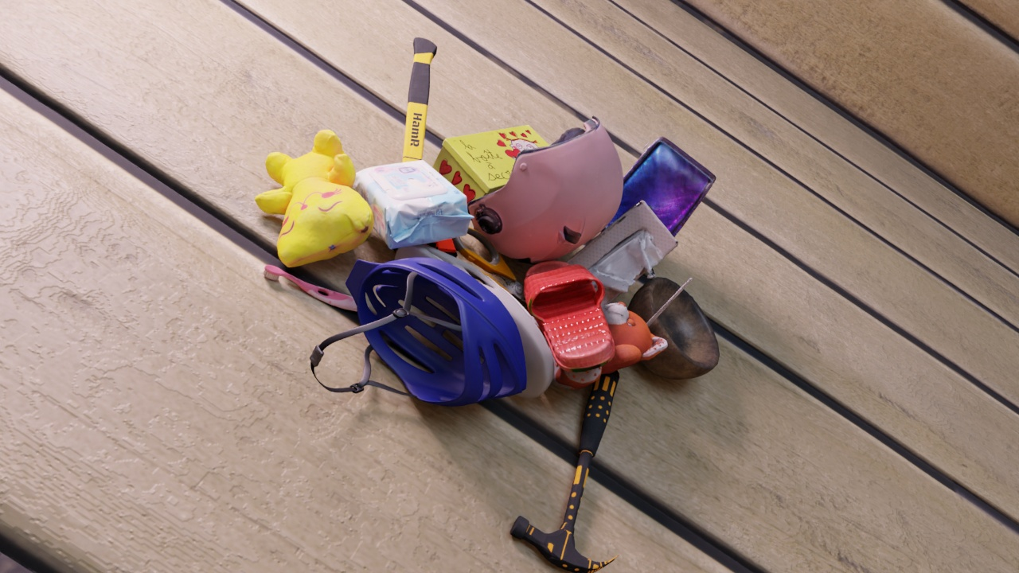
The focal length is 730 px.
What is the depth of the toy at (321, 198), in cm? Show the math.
Opposite edges: (276, 151), (322, 261)
True size across the line of sight ≈ 15.5 cm
Size in the image = √((322 - 276)² + (261 - 151)²) = 119 px
Distance = focal length × true size / size in the image = 730 × 15.5 / 119 = 95.1 cm
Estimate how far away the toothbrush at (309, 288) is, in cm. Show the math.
Opposite edges: (263, 270), (356, 307)
True size across the line of sight ≈ 12.3 cm
Size in the image = √((356 - 263)² + (307 - 270)²) = 100 px
Distance = focal length × true size / size in the image = 730 × 12.3 / 100 = 89.8 cm
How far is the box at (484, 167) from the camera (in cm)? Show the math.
Opposite edges: (459, 190), (530, 126)
True size across the line of sight ≈ 16.1 cm
Size in the image = √((530 - 459)² + (190 - 126)²) = 96 px
Distance = focal length × true size / size in the image = 730 × 16.1 / 96 = 122.4 cm
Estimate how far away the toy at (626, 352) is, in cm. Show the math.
Opposite edges: (623, 303), (561, 384)
True size across the line of sight ≈ 13.9 cm
Size in the image = √((623 - 561)² + (384 - 303)²) = 102 px
Distance = focal length × true size / size in the image = 730 × 13.9 / 102 = 99.5 cm
